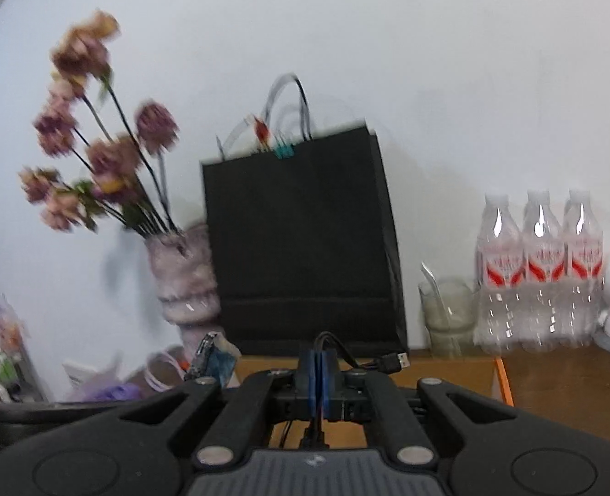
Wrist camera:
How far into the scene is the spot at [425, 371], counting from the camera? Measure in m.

0.324 m.

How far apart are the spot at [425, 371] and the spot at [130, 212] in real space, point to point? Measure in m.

0.495 m.

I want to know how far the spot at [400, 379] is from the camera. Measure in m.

0.337 m.

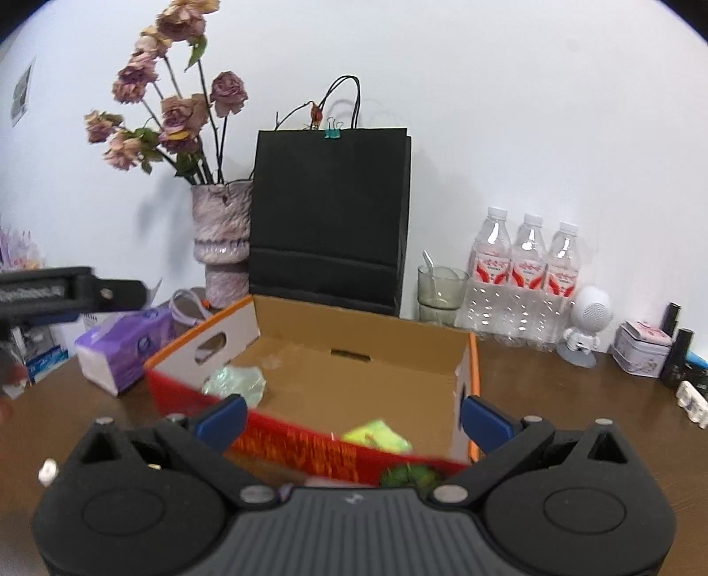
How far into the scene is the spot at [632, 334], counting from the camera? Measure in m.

0.445 m.

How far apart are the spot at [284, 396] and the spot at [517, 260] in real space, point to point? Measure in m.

0.404 m.

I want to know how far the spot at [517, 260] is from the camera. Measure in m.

0.477 m.

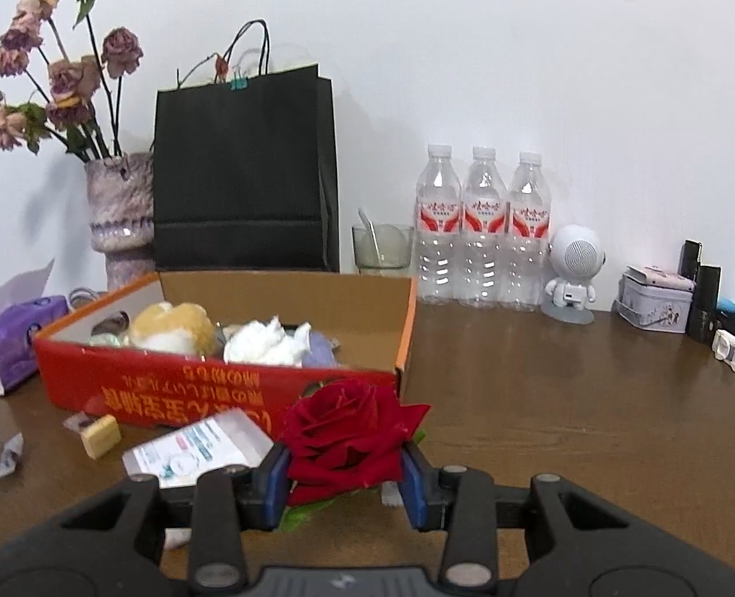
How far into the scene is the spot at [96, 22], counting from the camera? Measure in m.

0.575 m.

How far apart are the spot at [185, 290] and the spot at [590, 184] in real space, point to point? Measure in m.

0.595 m.

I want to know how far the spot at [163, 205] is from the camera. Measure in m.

0.552 m.

